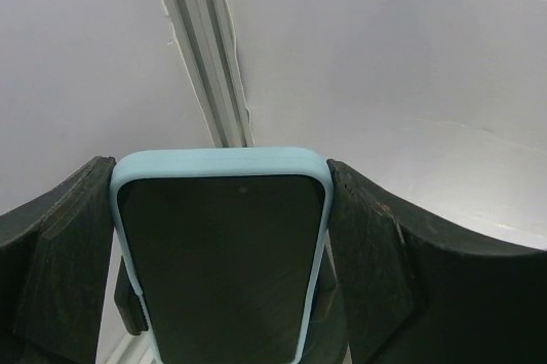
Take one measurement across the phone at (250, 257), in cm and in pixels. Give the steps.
Actual span ≈ 7.4 cm
Opposite edges: (123, 259), (320, 256)
Span in the image = √((320 - 123)² + (259 - 256)²) = 197 px
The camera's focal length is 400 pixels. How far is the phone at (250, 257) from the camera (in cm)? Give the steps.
Distance = focal length · actual span / span in the image = 400 · 7.4 / 197 = 15.0 cm
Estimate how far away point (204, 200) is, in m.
0.133
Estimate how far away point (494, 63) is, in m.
0.227
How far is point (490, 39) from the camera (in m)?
0.218
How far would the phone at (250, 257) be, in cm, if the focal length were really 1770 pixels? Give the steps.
Distance = focal length · actual span / span in the image = 1770 · 7.4 / 197 = 66.5 cm
